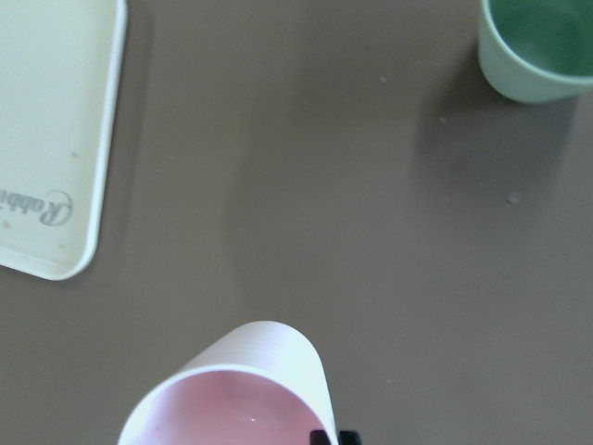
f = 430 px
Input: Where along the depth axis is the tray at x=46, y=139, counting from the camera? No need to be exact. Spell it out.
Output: thirty-one centimetres
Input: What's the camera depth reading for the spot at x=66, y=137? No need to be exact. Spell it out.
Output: thirty-one centimetres
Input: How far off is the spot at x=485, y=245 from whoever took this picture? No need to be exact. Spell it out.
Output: twenty-five centimetres
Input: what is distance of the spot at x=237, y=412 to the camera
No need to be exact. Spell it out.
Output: twenty-one centimetres
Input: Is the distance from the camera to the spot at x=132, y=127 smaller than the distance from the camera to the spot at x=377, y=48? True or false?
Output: false
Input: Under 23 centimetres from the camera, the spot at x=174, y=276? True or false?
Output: false
